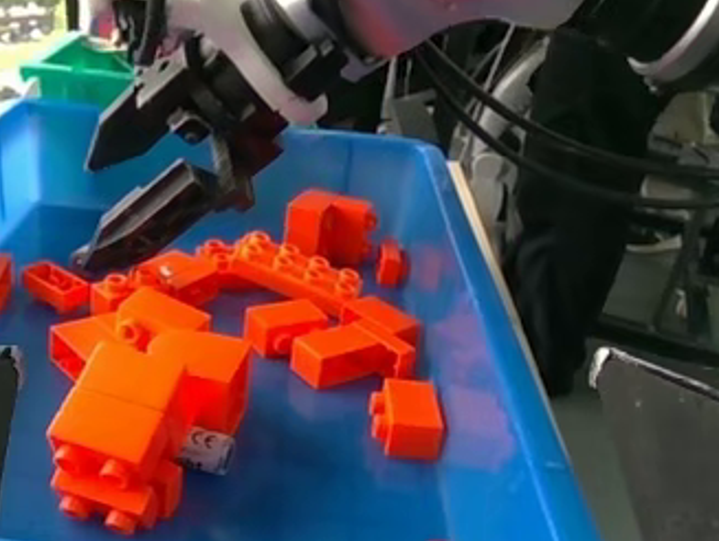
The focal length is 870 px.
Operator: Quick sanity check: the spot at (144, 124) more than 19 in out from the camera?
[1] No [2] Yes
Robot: 1
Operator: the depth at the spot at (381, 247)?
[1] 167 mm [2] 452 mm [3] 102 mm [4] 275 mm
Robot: 2
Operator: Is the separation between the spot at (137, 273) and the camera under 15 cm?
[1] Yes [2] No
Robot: 2
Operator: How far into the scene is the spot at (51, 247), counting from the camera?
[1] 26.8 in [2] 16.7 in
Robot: 2
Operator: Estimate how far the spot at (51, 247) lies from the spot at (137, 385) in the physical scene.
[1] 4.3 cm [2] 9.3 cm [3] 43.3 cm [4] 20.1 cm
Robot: 4
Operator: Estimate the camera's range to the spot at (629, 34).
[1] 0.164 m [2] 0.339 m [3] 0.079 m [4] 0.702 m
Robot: 2
